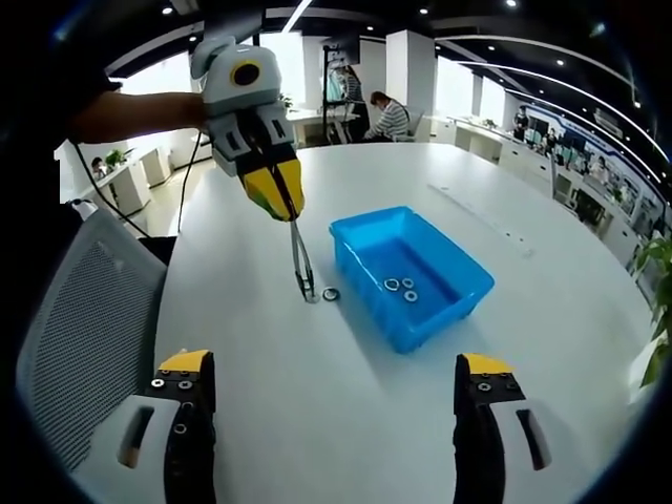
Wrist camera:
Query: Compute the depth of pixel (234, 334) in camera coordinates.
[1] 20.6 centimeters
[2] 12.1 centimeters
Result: [1] 20.6 centimeters
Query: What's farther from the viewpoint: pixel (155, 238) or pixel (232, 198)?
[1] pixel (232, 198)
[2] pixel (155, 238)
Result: [2] pixel (155, 238)
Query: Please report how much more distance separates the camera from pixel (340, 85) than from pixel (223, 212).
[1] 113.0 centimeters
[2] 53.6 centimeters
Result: [1] 113.0 centimeters
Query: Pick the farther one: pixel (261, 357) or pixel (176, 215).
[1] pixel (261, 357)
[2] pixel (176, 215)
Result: [2] pixel (176, 215)
